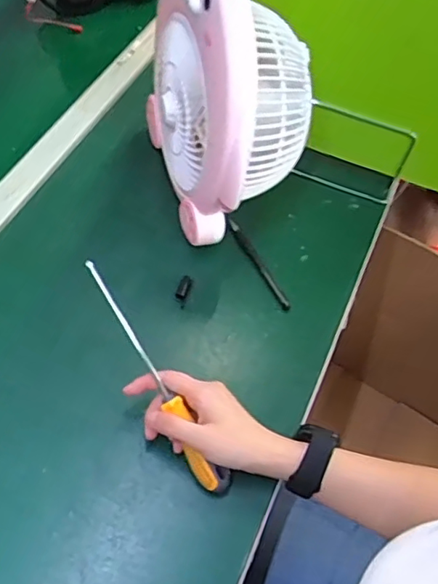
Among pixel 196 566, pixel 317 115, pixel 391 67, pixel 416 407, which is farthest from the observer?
pixel 416 407

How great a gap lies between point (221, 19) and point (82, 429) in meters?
0.390

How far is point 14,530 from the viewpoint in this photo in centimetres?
48.5

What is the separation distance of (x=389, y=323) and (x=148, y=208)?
668mm

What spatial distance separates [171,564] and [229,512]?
0.222 feet

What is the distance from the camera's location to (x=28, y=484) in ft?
1.669

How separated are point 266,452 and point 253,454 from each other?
1.1 cm

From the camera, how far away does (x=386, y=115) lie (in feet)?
2.149

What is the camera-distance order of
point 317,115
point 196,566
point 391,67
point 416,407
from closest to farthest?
point 196,566 < point 391,67 < point 317,115 < point 416,407

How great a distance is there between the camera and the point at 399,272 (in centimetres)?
108.3

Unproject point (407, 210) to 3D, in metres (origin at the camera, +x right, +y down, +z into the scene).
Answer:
(0.458, -0.198, 1.407)

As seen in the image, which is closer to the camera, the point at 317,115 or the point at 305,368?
the point at 305,368

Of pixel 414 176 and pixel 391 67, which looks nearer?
pixel 391 67

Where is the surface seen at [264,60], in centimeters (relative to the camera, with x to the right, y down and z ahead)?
(4.3, -21.8, 54.6)

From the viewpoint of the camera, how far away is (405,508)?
0.495 metres

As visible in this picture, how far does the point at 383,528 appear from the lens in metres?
0.496

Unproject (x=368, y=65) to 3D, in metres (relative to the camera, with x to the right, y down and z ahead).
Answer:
(0.142, -0.216, 0.555)

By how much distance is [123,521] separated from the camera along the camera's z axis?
19.67 inches

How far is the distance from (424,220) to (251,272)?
92.2cm

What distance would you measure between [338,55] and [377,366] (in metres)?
0.804

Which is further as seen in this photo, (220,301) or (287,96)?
(220,301)

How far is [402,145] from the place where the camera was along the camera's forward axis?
712 mm

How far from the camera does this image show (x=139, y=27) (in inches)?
35.09
